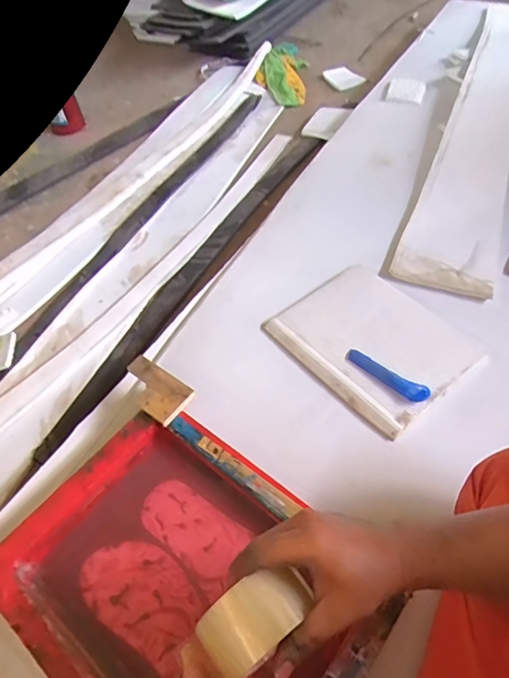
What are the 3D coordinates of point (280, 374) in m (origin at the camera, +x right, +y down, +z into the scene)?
(0.042, 0.057, 0.738)

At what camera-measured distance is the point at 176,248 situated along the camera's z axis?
1.00 metres

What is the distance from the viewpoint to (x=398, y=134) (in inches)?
43.76

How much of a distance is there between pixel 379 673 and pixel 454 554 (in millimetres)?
231

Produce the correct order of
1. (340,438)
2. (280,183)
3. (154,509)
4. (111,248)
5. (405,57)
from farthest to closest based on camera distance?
(405,57), (280,183), (111,248), (340,438), (154,509)

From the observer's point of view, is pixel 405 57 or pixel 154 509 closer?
pixel 154 509

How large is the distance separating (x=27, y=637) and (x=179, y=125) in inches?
48.89

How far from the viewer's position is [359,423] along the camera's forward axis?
0.67 metres

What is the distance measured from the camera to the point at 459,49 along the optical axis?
130.3 cm

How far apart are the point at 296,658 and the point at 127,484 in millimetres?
360

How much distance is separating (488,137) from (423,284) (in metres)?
0.48

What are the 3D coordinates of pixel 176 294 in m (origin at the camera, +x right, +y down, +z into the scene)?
(-0.158, -0.091, 0.923)

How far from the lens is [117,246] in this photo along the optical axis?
103.5 centimetres

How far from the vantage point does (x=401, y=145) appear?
3.581 ft

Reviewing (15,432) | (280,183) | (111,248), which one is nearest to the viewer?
(15,432)

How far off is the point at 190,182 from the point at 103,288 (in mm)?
371

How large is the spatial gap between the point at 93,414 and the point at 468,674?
57.5 centimetres

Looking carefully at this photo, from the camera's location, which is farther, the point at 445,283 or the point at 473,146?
the point at 473,146

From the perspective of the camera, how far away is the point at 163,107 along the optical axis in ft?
4.46

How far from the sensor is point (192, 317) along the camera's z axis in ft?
2.64

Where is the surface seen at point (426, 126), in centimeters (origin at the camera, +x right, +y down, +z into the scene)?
(41.9, -51.8, 110.3)

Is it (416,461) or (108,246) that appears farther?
(108,246)

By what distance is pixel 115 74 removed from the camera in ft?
5.15
